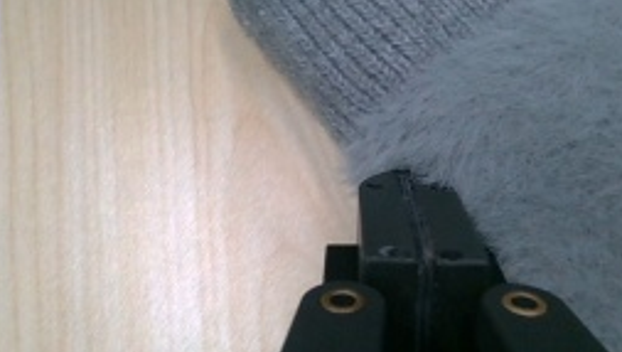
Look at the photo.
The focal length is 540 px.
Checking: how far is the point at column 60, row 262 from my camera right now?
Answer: 13.3 centimeters
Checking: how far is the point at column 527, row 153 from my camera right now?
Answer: 9.3 centimeters
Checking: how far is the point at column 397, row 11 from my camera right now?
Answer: 11.6 centimeters
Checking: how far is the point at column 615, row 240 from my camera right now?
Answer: 8.7 centimeters
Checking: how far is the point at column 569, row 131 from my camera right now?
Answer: 9.2 centimeters
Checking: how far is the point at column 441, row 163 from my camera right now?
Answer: 9.6 centimeters
